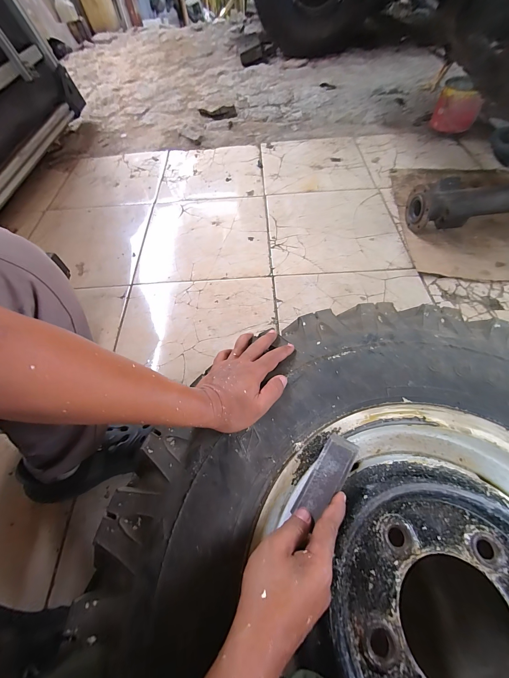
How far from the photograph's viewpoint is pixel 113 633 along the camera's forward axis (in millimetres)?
254

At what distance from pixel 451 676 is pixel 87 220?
135.3 centimetres

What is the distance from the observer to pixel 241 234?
0.87 metres

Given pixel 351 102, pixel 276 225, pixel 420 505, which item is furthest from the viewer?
pixel 351 102

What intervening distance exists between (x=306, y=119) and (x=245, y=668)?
175.9 cm

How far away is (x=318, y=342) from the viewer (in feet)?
1.32

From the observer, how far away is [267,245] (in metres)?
0.84

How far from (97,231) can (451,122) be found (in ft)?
4.69

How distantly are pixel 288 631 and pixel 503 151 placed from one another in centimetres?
150.1

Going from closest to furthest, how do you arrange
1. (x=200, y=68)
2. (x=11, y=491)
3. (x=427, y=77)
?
(x=11, y=491) → (x=427, y=77) → (x=200, y=68)

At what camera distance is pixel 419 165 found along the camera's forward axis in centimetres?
103.4

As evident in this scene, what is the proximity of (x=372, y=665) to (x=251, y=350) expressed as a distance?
350 mm

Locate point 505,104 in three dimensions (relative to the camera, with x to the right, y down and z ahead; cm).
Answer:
(54.4, -50.8, 58.8)

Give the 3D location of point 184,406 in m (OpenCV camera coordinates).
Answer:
(-0.073, 0.070, 0.281)

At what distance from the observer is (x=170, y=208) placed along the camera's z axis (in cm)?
98.5

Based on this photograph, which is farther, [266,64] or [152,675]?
[266,64]

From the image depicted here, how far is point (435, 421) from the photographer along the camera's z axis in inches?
14.62

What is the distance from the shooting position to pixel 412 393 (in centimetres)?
37.4

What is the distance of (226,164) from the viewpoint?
43.91 inches

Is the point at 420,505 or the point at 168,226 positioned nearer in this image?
the point at 420,505

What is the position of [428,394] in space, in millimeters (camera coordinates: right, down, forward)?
(239, 76, 372)

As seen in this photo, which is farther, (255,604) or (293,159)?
(293,159)

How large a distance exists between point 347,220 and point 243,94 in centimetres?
128.2
